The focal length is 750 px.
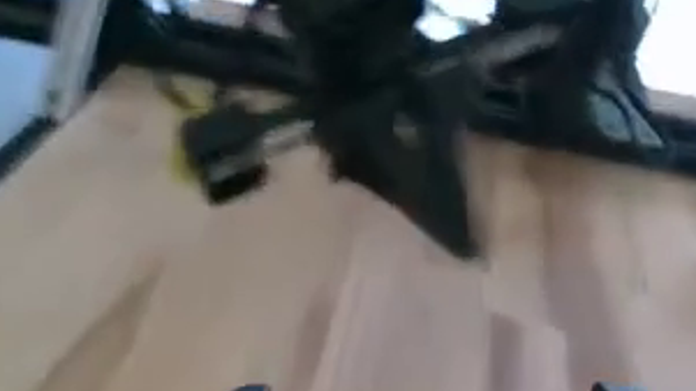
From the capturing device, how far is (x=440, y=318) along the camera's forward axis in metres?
0.425

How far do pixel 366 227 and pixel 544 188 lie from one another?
0.156 m

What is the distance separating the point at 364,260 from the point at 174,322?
0.124m

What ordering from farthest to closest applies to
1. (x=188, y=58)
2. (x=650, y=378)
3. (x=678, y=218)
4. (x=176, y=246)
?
1. (x=188, y=58)
2. (x=678, y=218)
3. (x=176, y=246)
4. (x=650, y=378)

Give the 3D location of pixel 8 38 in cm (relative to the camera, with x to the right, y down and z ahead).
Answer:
(-28.4, -12.9, 65.8)

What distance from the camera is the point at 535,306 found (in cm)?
44.4

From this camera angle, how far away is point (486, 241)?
0.494 metres

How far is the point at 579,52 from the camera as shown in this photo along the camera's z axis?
57.6 cm

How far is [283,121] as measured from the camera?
0.322m

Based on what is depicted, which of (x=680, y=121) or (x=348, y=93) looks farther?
(x=680, y=121)

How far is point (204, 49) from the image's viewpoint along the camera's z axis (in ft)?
2.109

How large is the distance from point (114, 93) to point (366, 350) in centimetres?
32.2

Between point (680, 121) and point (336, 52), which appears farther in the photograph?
point (680, 121)

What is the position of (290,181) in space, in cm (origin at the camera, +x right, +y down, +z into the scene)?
(-3.9, -0.8, 52.7)

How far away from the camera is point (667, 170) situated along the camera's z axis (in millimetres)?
613

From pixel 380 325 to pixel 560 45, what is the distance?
0.280m

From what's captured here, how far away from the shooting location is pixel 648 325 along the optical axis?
442 mm

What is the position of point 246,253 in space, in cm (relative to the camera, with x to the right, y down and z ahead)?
(-6.0, 3.5, 45.2)

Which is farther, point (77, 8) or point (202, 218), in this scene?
point (77, 8)

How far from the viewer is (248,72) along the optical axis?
0.634 meters

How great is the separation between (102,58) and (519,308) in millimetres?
386

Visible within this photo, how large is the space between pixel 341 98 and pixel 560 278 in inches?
8.92

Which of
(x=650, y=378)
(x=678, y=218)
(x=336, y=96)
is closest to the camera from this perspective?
(x=336, y=96)
